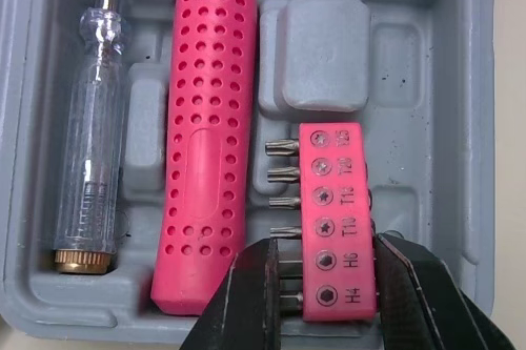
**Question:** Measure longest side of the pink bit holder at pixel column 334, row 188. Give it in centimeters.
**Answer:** ~4.8 cm

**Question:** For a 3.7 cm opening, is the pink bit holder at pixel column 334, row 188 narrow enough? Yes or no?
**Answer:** yes

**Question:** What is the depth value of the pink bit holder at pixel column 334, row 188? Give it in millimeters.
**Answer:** ~100 mm

